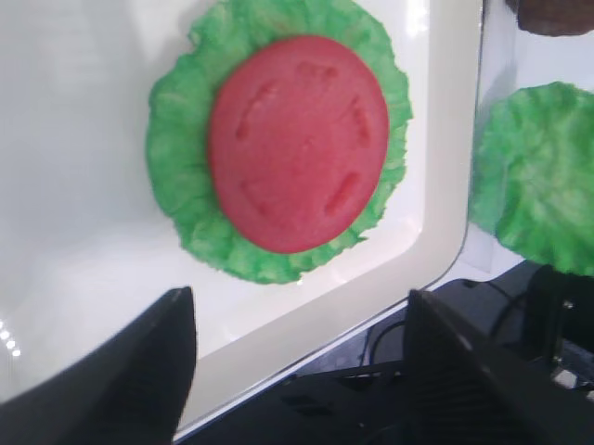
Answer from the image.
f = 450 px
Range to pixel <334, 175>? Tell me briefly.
Estimated at 17.6 centimetres.
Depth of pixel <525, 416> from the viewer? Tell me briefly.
Maybe 6.4 centimetres.
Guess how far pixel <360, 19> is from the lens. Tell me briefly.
That's 17.5 centimetres.
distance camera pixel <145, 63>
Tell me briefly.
Estimated at 15.9 centimetres.
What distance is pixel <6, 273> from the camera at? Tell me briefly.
16.0 centimetres from the camera.
